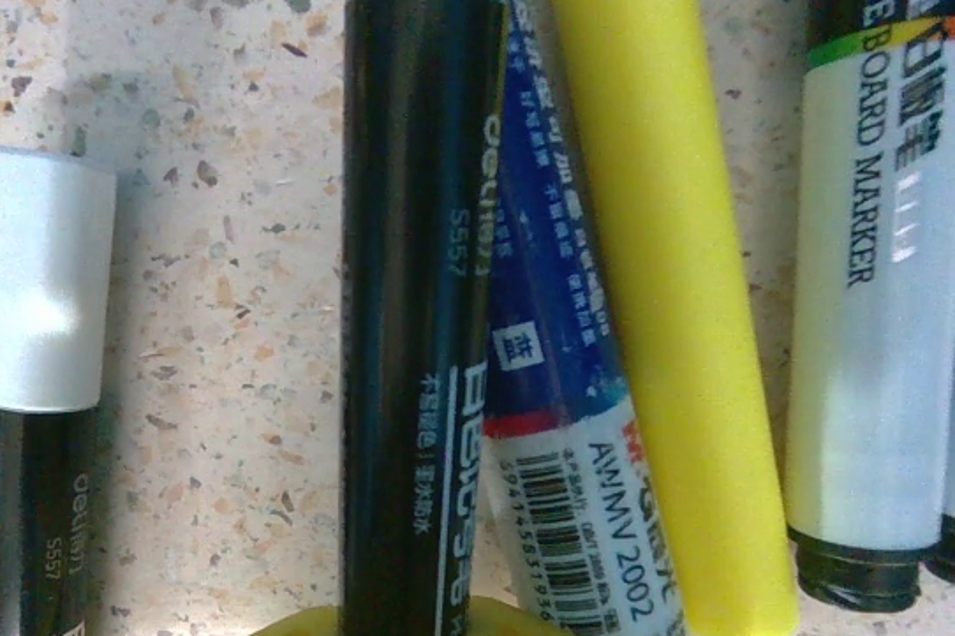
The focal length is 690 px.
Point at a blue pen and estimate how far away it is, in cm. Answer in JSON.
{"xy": [550, 363], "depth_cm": 7.3}
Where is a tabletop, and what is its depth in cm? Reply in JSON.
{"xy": [215, 170], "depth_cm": 9.1}
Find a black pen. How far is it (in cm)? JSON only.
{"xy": [418, 346], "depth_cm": 6.1}
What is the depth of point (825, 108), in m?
0.077
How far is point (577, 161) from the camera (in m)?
0.087
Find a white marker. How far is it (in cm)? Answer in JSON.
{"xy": [874, 275], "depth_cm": 7.6}
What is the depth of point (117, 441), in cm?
9.9
